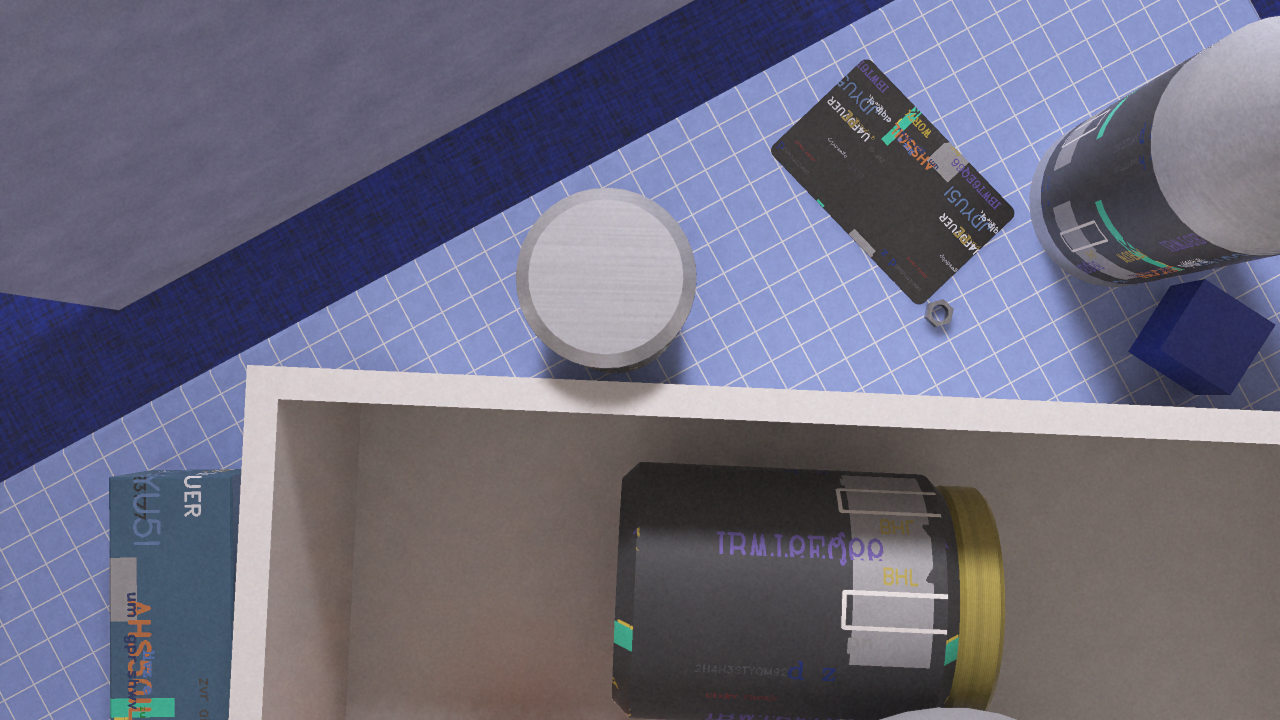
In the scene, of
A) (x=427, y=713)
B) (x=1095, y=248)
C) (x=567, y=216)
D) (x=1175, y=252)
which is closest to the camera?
(x=567, y=216)

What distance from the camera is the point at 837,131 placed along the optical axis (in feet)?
1.675

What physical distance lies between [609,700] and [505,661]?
0.142 feet

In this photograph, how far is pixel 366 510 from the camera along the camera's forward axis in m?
0.505

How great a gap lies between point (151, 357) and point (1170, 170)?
3.987 feet

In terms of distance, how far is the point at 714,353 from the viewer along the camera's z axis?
50.9cm

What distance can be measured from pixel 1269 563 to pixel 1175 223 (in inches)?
7.24

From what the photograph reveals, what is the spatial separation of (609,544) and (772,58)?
0.984m

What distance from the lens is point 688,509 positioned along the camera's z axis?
429mm

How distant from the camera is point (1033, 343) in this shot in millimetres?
510

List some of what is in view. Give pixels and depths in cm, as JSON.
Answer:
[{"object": "jar", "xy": [803, 594], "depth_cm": 41.6}, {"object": "can", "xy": [606, 279], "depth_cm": 37.6}]

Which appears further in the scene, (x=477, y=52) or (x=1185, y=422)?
(x=477, y=52)

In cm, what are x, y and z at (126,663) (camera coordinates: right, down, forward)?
(-18.5, 10.9, 46.6)

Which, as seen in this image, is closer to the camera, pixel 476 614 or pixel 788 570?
pixel 788 570

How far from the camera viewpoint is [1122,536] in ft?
1.657

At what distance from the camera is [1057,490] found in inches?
19.90

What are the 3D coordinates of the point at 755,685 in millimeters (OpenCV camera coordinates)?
(38, 106, 422)

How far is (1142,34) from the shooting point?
20.16 inches
